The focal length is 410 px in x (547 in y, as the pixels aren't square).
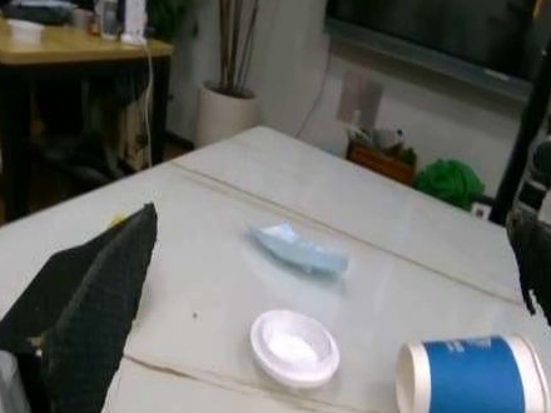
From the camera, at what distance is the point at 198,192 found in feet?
2.241

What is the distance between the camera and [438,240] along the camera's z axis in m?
0.743

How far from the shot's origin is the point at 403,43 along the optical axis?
225.4 cm

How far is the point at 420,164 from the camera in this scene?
2466 mm

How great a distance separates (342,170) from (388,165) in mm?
1392

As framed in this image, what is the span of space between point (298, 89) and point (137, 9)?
1.276 metres

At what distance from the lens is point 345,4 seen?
7.753 feet

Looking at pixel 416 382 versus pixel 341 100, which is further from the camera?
pixel 341 100

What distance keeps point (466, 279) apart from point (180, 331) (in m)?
0.471

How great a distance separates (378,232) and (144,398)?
480 millimetres

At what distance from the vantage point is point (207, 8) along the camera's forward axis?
9.378 ft

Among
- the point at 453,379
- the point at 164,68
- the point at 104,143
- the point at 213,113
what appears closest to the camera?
the point at 453,379

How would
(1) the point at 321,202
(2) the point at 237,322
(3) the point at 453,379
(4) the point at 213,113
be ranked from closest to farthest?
(3) the point at 453,379 < (2) the point at 237,322 < (1) the point at 321,202 < (4) the point at 213,113

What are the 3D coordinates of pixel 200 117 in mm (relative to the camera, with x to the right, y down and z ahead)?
(-455, -420, 2529)

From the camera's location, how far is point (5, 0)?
1.664m

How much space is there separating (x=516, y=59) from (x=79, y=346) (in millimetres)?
2434

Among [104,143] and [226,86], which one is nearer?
[104,143]

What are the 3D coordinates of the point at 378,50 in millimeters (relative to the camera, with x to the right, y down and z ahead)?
(601, -675, 2305)

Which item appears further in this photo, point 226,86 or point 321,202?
point 226,86

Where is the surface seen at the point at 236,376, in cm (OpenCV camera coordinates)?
(-3.7, 12.3, 39.2)

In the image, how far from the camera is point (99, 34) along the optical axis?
1639 mm

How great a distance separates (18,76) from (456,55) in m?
2.023

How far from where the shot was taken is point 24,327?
7.5cm
